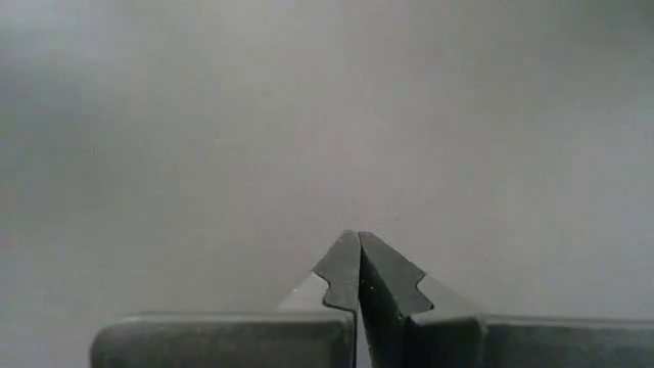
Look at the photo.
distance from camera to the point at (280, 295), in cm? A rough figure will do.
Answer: Approximately 15 cm.
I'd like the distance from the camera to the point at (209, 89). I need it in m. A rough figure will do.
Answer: Approximately 0.19 m.
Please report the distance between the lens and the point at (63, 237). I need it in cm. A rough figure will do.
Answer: Approximately 17 cm.
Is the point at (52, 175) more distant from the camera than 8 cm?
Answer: Yes.
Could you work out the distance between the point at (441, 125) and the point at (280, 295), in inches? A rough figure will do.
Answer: Approximately 5 in.
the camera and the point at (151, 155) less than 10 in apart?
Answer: Yes.
